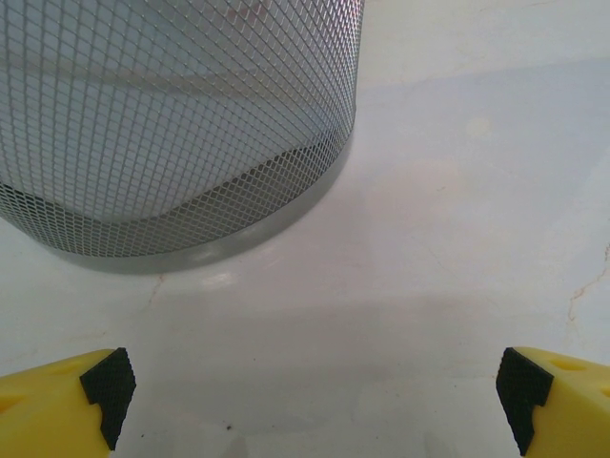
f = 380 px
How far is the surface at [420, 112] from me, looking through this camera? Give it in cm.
23.7 centimeters

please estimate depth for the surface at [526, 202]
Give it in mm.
187 millimeters

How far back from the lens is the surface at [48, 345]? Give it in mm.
164 millimeters

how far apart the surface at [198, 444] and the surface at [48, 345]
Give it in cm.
8.5 centimeters

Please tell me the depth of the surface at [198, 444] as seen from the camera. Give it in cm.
13.5 centimeters

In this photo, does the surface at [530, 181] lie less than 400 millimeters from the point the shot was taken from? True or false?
true

